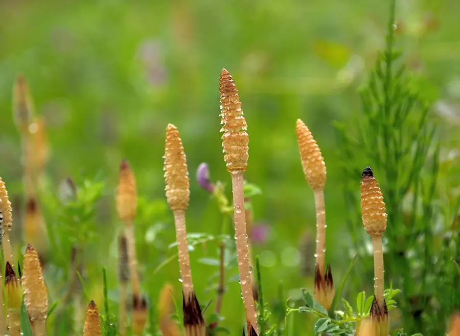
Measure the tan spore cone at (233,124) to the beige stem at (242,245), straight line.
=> 3.6 cm
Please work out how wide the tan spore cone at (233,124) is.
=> 0.7 cm
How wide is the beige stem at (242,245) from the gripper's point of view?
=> 0.3 cm
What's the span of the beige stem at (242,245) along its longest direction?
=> 4.7 cm
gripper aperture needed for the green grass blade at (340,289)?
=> 0.2 cm
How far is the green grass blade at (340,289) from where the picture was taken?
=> 27.4 cm
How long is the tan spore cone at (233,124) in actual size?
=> 2.9 cm
